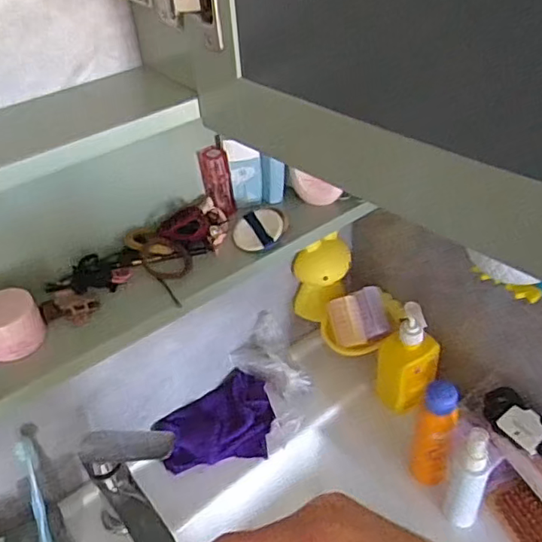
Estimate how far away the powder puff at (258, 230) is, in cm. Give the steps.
Opposite edges: (231, 230), (285, 230)
Real size: about 5.5 cm
Apparent size = 285 - 231 = 54 px
Focal length: about 550 px
Distance from the camera = focal length * real size / apparent size = 550 * 5.5 / 54 = 56.0 cm
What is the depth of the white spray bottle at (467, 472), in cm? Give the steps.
Opposite edges: (479, 427), (455, 527)
Real size: about 11.7 cm
Apparent size = sqrt((479 - 455)^2 + (527 - 427)^2) = 103 px
Distance from the camera = focal length * real size / apparent size = 550 * 11.7 / 103 = 62.5 cm
